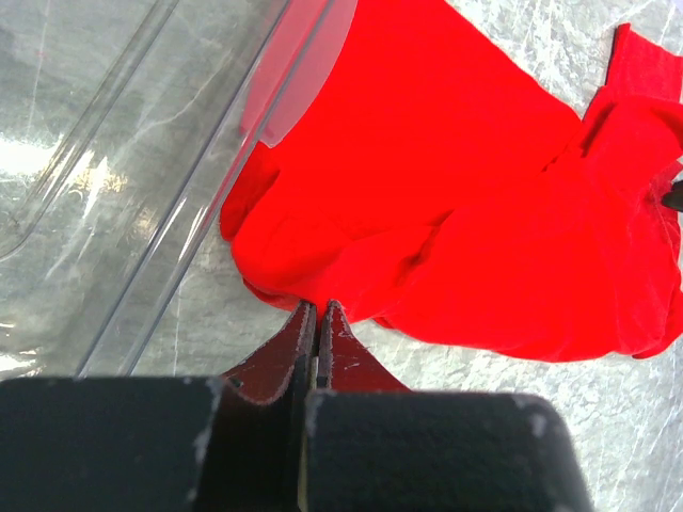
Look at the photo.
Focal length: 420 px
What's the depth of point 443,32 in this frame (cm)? Close to 32.8 cm.
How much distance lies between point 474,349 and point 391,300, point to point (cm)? It's about 12.2 cm.
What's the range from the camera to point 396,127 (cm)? I'd say 31.3 cm.
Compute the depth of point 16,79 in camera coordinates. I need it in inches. Approximately 7.9 in.
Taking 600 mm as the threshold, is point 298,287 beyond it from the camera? No.
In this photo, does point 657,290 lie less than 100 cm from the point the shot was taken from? Yes.
